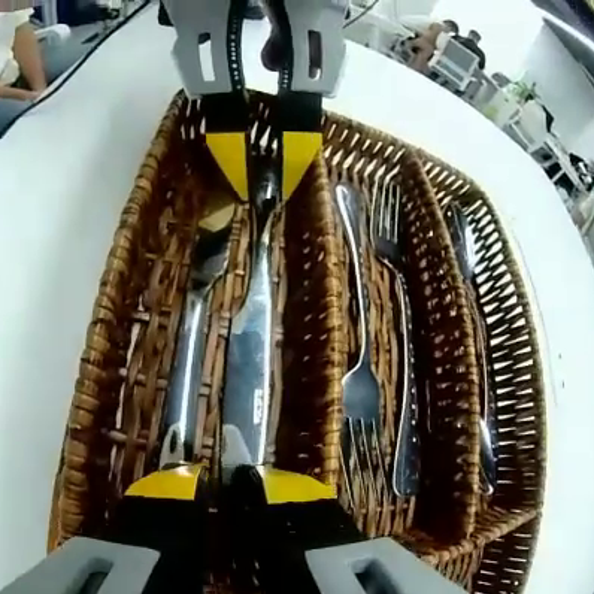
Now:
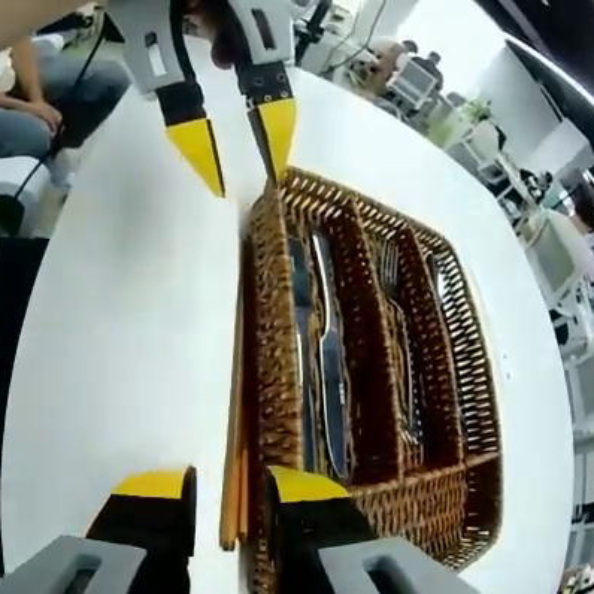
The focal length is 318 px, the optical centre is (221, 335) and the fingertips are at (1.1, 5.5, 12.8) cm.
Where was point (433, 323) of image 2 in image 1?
[450, 295]
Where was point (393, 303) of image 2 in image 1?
[388, 266]
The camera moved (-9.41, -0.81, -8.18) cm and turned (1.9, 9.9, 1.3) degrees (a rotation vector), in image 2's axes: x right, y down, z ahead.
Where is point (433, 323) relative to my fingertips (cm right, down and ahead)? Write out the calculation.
Match in image 1: (450, 295)
Lens distortion: too large to triangulate
Depth ≈ 24.3 cm
Right of the camera ≈ 19.3 cm
Down from the camera ≈ -1.2 cm
From the fingertips = (right, down, depth) - fingertips = (19.3, -1.2, 24.3) - (1.1, 5.5, 12.8) = (18.2, -6.7, 11.5) cm
Between the fingers? no
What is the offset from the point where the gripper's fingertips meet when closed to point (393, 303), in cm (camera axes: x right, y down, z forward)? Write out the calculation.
Match in image 1: (388, 266)
Lens distortion: too large to triangulate
Depth ≈ 27.5 cm
Right of the camera ≈ 16.6 cm
Down from the camera ≈ -3.1 cm
From the fingertips = (right, down, depth) - fingertips = (16.6, -3.1, 27.5) - (1.1, 5.5, 12.8) = (15.5, -8.6, 14.7) cm
Between the fingers? no
